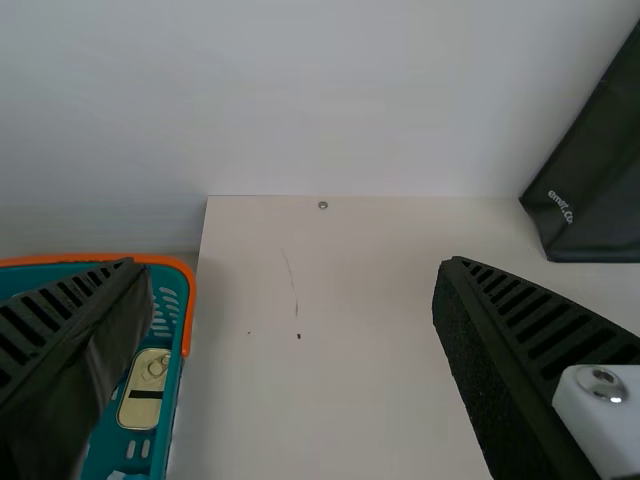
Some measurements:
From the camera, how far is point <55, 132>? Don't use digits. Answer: forty-seven centimetres
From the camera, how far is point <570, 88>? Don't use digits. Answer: forty-eight centimetres
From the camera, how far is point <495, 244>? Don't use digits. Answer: fifty-six centimetres
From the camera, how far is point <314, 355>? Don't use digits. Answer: forty-four centimetres
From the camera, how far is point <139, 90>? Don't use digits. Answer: forty-four centimetres
